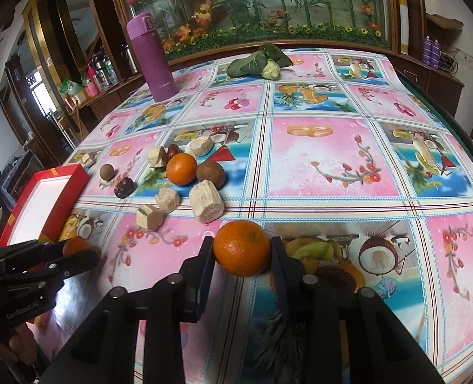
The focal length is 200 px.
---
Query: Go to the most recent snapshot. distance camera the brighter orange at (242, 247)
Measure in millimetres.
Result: It's roughly 103 millimetres from the lens.
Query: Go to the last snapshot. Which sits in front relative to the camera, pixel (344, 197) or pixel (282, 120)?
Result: It looks like pixel (344, 197) is nearer.
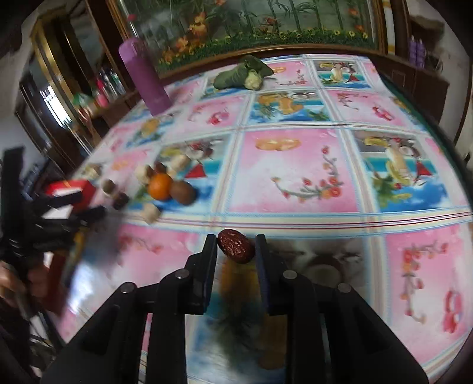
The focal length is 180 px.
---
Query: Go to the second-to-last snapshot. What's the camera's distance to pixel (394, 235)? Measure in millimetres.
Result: Maybe 110 millimetres.
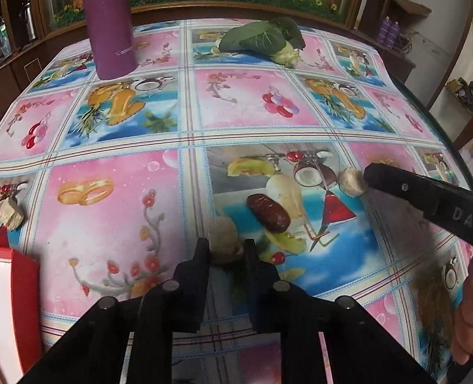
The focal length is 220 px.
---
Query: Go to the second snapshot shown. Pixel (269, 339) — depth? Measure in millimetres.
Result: Pixel (269, 339) sits about 94 millimetres away.
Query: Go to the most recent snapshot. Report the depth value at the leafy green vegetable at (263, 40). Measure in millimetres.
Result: Close to 266 millimetres.
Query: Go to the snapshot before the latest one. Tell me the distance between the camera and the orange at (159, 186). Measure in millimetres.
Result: Roughly 188 millimetres.
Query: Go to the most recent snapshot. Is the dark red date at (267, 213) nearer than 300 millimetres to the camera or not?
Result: yes
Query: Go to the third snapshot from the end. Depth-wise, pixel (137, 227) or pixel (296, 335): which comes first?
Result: Pixel (296, 335) is nearer the lens.
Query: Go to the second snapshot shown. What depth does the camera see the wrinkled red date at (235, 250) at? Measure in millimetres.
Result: About 118 millimetres from the camera.
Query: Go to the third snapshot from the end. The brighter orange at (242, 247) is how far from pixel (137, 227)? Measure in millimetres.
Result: It comes to 116 millimetres.
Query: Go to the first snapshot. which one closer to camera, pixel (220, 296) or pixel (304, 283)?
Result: Pixel (304, 283) is the nearer one.
